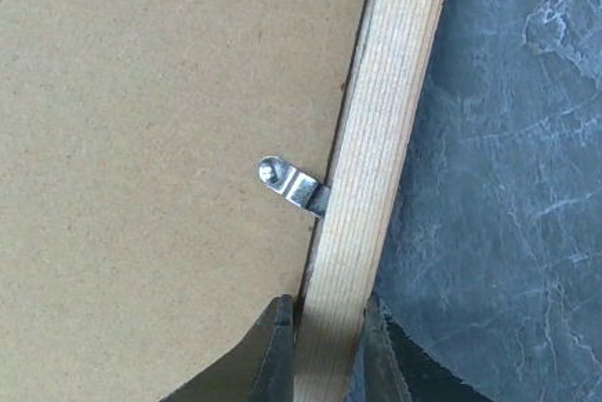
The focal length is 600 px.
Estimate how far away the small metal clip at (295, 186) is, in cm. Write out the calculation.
True size ≈ 2.0 cm
Edge pixels: (258, 163), (327, 205)
Size in the image = √((327 - 258)² + (205 - 163)²) = 81 px
Depth = focal length × true size / size in the image = 600 × 2.0 / 81 = 14.8 cm
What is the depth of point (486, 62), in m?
0.152
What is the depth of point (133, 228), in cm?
15.4
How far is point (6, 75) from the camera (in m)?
0.149
